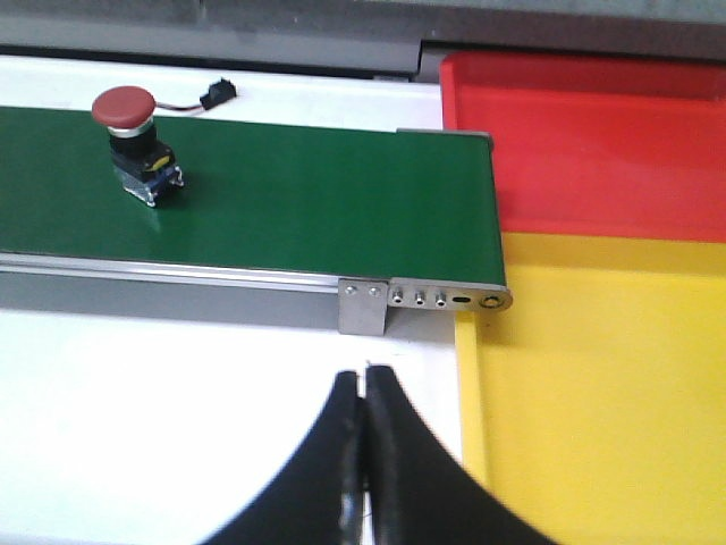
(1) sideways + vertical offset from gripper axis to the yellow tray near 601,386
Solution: 16.3 centimeters right, then 14.8 centimeters down
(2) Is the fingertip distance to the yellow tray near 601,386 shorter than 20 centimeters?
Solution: nope
